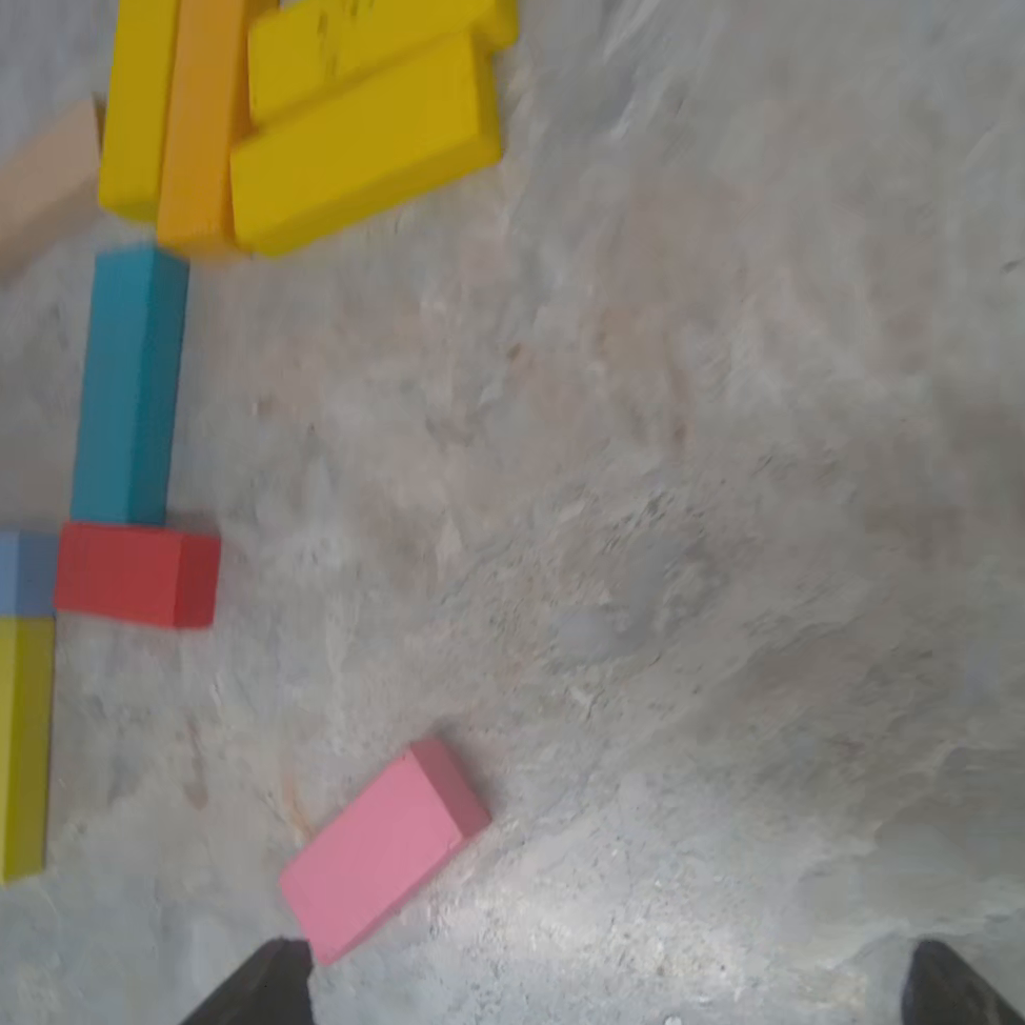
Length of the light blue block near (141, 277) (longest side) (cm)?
Best guess, 9.0 cm.
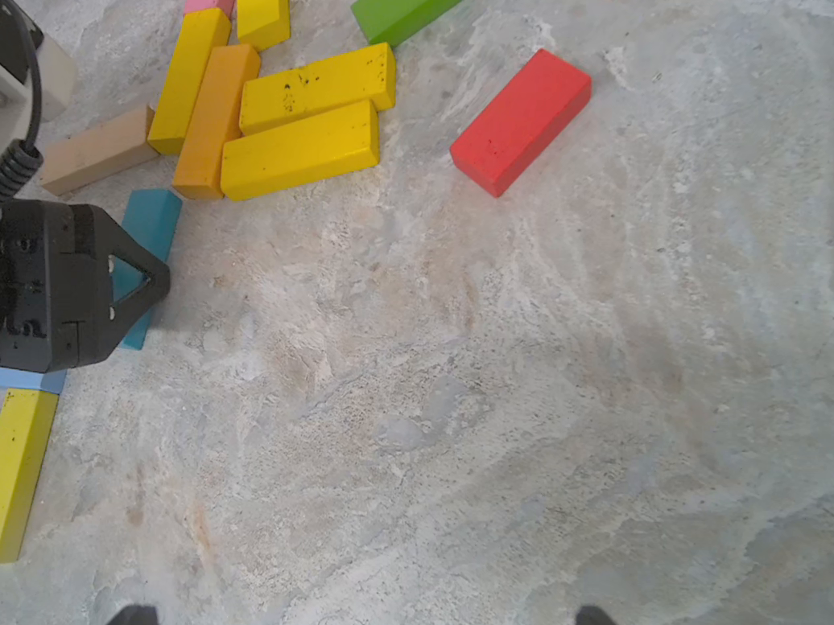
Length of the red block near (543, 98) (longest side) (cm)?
Best guess, 6.4 cm.
